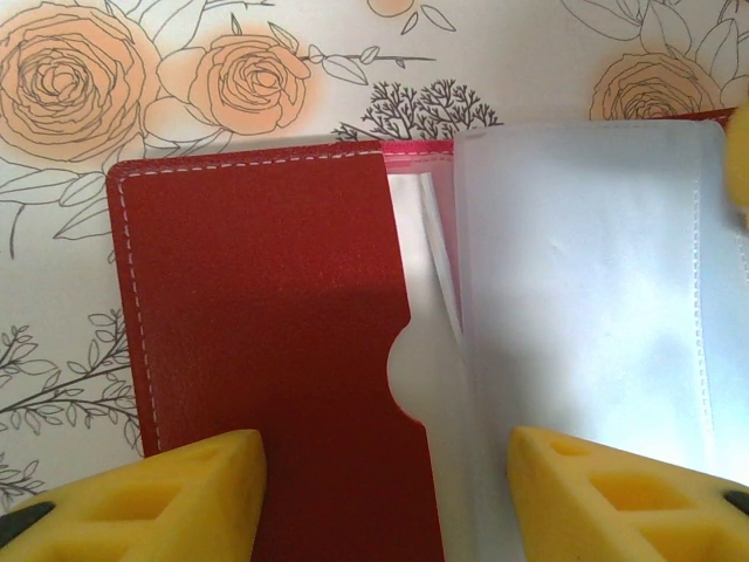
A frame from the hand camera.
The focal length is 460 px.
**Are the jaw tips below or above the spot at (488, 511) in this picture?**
The jaw tips appear above the spot at (488, 511) in the picture.

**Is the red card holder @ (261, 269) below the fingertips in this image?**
No.

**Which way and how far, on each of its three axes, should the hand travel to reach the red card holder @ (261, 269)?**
Relative to the jaws and in their own frame, the red card holder @ (261, 269) is 2.6 cm to the left, 3.2 cm up and 1.8 cm forward.

